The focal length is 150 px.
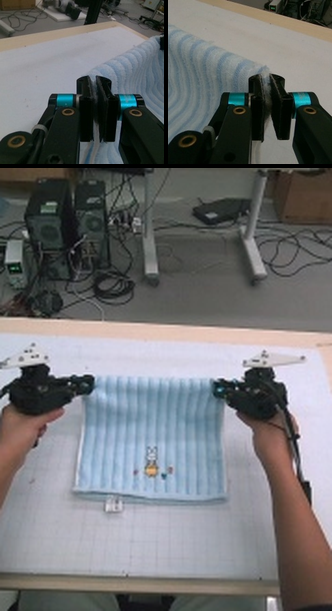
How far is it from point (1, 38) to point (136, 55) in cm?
161.1

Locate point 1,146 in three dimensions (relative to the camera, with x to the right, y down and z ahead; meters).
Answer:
(-0.029, 0.024, 0.053)

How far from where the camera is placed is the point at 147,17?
10.685 ft

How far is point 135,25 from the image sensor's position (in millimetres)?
2951

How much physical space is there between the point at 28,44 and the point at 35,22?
183.4 cm

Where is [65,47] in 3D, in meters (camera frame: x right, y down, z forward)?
(-0.038, -0.081, 0.347)

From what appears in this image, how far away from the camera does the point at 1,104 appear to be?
19.3cm

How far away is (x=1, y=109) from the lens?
187 mm

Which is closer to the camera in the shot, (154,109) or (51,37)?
(154,109)

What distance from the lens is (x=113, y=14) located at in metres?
3.129

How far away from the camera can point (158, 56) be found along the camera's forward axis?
0.259m

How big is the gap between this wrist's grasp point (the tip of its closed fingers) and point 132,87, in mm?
116

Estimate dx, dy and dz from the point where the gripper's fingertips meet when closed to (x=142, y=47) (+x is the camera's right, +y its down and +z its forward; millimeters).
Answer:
(85, -60, 113)

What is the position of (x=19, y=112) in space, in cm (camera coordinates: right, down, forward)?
(-8.2, 4.0, 19.1)

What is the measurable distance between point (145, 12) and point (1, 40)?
4.148 m

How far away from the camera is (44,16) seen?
2173 mm

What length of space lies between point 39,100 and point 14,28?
177.0 centimetres

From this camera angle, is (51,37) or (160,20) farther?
(160,20)

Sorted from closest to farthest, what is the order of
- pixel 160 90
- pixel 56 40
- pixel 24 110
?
pixel 24 110 → pixel 160 90 → pixel 56 40

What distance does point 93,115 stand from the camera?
0.292 ft

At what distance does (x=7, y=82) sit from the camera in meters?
0.223

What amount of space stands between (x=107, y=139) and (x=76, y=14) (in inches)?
94.78

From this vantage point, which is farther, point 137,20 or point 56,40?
point 137,20

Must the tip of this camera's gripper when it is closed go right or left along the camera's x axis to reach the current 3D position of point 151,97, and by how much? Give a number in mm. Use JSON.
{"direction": "right", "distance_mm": 119}

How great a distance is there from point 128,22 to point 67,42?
116.87 inches

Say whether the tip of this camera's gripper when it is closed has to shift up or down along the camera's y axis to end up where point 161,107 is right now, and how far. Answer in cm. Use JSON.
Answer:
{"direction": "down", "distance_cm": 3.8}

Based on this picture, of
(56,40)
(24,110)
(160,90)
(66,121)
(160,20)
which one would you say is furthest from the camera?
(160,20)
